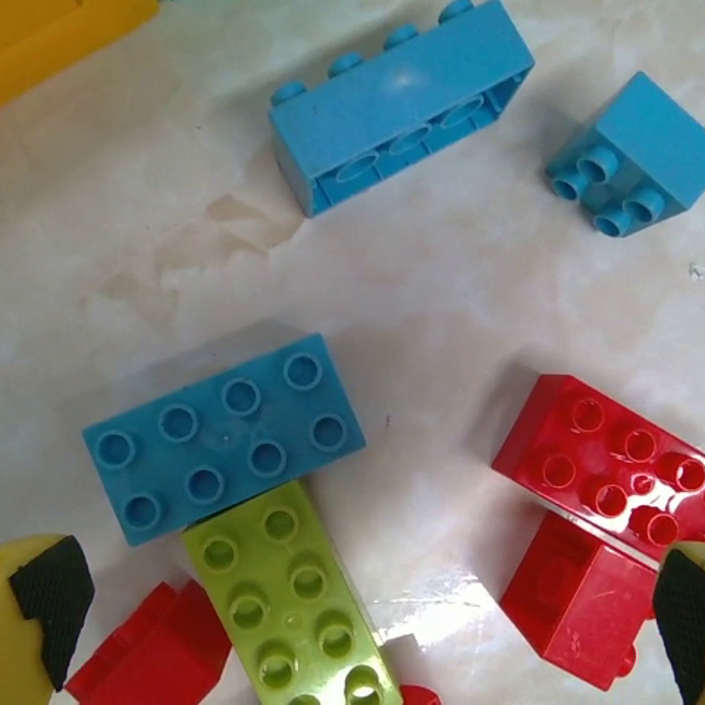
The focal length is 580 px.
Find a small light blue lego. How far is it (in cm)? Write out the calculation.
Location: (196, 451)
Endpoints: (105, 489), (342, 391)
Apparent size = sqrt((342 - 105)**2 + (489 - 391)**2) = 256 px
True size ~ 6.2 cm
Distance from the camera = focal length * true size / apparent size = 580 * 6.2 / 256 = 14.0 cm
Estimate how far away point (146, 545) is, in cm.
15.8
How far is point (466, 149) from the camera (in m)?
0.170
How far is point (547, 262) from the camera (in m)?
0.171
